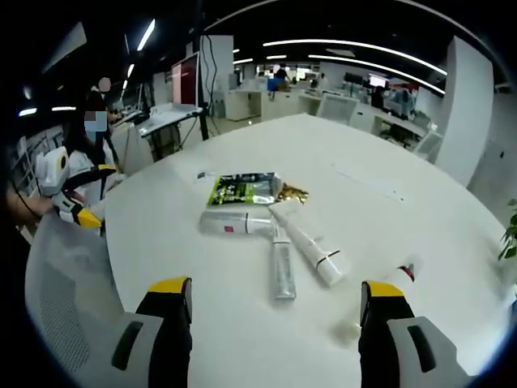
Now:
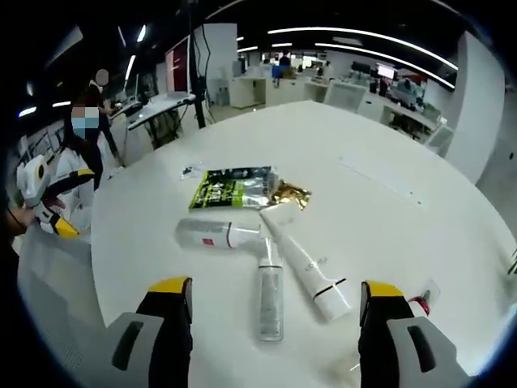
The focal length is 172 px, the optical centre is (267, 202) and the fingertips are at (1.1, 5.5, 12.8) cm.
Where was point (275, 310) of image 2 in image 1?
[288, 274]
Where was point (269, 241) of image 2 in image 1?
[278, 227]
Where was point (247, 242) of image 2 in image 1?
[261, 228]
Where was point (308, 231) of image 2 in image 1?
[308, 220]
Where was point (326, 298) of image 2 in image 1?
[325, 266]
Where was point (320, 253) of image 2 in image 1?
[318, 233]
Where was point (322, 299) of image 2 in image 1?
[323, 267]
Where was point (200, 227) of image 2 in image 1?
[222, 217]
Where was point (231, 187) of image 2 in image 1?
[242, 189]
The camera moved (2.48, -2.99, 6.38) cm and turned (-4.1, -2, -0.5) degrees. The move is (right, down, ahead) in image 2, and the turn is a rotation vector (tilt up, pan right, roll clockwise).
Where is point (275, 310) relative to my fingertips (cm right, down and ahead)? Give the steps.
Same point in image 1: (288, 274)
Lens distortion: too large to triangulate
Depth ≈ 14.5 cm
Right of the camera ≈ 0.8 cm
Down from the camera ≈ 10.7 cm
Offset = (right, down, depth) - fingertips = (0.8, 10.7, 14.5) - (1.1, 5.5, 12.8) = (-0.3, 5.2, 1.7) cm
Would closing now pinch that exact spot? no
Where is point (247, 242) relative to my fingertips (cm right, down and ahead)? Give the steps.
Same point in image 1: (261, 228)
Lens distortion: small
With the camera's turn undone = (261, 228) rotated by (4.1, 2, 0.5) degrees = (267, 215)
Shift in y = 215 - 242 = -27 px
Pixels from centre = 215 - 202 = 13 px
Depth = (focal length · move down - pixels from centre · move ahead) / shift = (172 · (-2.99) - 13 · 6.38) / (-27) = (-514.28 - 82.94) / (-27) = -597.22 / (-27) = 22.1 cm
Right of the camera ≈ -2.7 cm
Down from the camera ≈ 5.3 cm
Offset = (right, down, depth) - fingertips = (-2.7, 5.3, 22.1) - (1.1, 5.5, 12.8) = (-3.8, -0.2, 9.3) cm
Would closing now pinch that exact spot? no
